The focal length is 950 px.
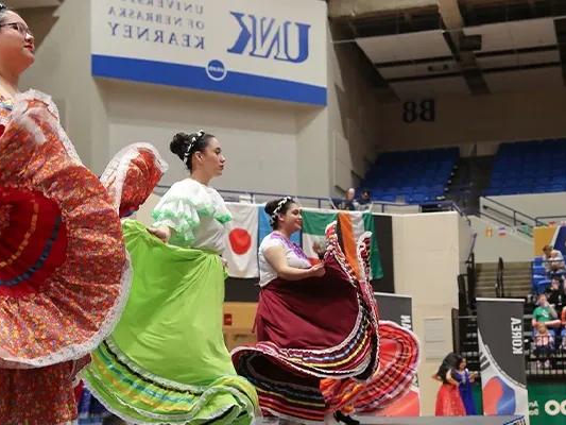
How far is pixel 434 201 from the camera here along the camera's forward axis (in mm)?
16614

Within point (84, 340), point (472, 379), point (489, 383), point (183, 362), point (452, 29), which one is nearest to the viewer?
point (84, 340)

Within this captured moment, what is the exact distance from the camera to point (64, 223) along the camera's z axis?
2.45 m

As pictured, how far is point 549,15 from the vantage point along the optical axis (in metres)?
16.9

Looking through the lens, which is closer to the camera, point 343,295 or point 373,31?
point 343,295

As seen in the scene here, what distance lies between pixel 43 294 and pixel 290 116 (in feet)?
45.9

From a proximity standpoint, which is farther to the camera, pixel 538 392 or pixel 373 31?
pixel 373 31

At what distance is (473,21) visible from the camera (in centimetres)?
1737

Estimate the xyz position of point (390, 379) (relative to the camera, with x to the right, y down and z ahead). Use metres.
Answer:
(0.66, 1.03, 5.84)

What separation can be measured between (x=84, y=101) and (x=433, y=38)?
6.77 metres

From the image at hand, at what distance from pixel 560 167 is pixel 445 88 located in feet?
10.5

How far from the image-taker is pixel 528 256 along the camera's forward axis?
1690cm

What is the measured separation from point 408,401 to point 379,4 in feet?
31.3

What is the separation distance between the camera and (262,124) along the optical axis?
627 inches

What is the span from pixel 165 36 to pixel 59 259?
41.4 feet

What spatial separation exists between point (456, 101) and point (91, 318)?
63.8 ft

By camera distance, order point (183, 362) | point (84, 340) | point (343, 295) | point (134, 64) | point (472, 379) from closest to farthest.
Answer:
point (84, 340), point (183, 362), point (343, 295), point (472, 379), point (134, 64)

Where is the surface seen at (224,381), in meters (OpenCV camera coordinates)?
(-0.24, 0.68, 3.81)

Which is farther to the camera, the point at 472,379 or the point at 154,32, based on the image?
the point at 154,32

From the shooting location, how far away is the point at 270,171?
16030 mm

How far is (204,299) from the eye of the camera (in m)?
4.09

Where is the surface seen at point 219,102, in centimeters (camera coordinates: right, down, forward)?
(-105, -180, 1549)

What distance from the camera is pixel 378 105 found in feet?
69.6
